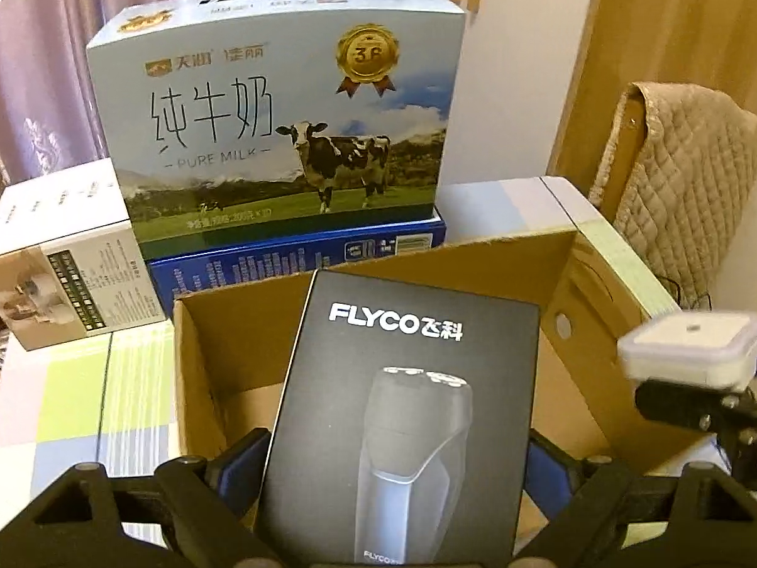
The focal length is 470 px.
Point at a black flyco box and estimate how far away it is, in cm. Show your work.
Location: (400, 438)
Edge pixels: (280, 410), (526, 449)
Size in pixels = √((526 − 280)² + (449 − 410)²) = 249 px
Real size ≈ 7.2 cm
Depth = focal length × real size / size in pixels = 470 × 7.2 / 249 = 13.6 cm
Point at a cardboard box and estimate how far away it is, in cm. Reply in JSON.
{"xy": [291, 103], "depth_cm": 30.9}
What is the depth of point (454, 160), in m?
1.033
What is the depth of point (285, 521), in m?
0.119
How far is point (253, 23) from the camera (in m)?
0.256
